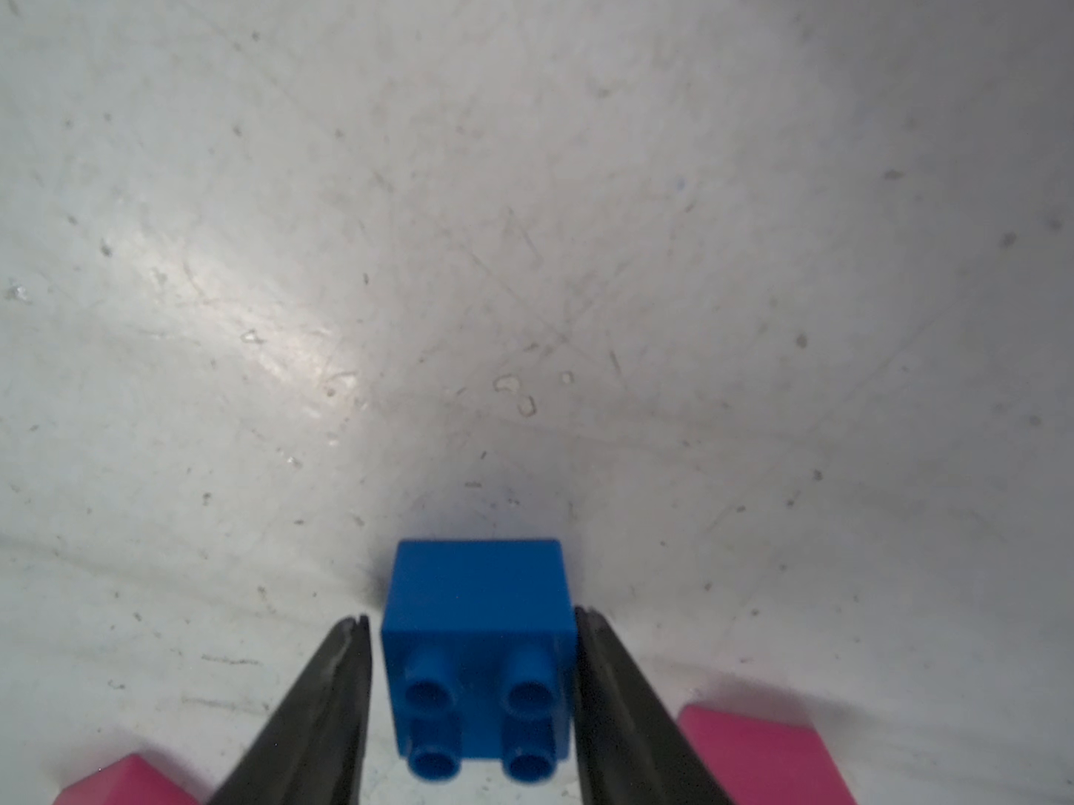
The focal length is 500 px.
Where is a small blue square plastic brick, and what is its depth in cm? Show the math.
Pixel: (478, 618)
Endpoints: (384, 661), (574, 661)
Span in pixels = 574 - 384 = 190 px
True span ≈ 3.0 cm
Distance from the camera = focal length × true span / span in pixels = 500 × 3.0 / 190 = 7.9 cm
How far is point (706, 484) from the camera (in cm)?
8.9
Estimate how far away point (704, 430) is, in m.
0.085
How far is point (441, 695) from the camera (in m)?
0.079
